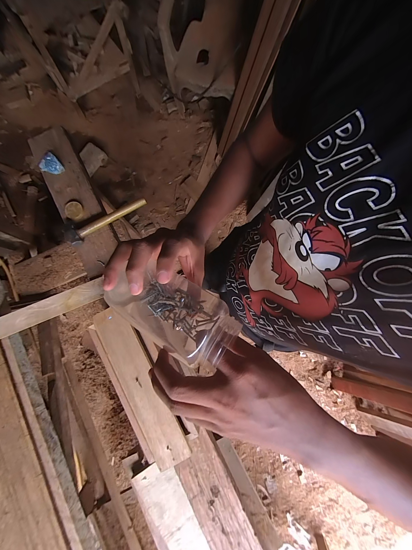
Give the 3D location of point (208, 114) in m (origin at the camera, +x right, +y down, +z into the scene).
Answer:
(0.021, -1.258, 1.593)

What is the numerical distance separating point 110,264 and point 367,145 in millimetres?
254

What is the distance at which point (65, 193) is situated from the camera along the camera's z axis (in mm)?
717

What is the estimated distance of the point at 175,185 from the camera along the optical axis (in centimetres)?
149.4

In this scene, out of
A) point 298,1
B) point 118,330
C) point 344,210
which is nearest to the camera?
point 344,210

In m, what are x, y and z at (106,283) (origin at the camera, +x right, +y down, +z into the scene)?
(-0.104, 0.009, 0.212)

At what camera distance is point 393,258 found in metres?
0.16

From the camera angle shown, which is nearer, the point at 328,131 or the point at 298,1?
the point at 328,131

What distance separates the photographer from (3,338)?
67.8 cm

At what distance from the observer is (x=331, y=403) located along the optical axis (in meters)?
1.31

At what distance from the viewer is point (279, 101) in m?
1.09

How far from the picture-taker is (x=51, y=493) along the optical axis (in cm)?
62.2

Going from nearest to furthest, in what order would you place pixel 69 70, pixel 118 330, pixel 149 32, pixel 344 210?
pixel 344 210 < pixel 118 330 < pixel 69 70 < pixel 149 32

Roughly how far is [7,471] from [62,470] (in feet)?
0.49

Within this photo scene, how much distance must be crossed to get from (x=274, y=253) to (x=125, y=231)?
91.1 centimetres

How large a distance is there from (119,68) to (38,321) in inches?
63.61

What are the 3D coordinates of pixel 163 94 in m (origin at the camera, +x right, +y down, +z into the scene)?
(-0.324, -1.364, 1.540)

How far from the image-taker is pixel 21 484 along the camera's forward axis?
612 mm

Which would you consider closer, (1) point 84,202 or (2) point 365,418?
(1) point 84,202

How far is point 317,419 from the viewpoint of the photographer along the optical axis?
0.653 feet

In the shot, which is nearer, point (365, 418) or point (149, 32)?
point (365, 418)

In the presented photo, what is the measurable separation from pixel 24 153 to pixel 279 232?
1.81 meters

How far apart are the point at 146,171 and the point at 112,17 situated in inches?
28.21
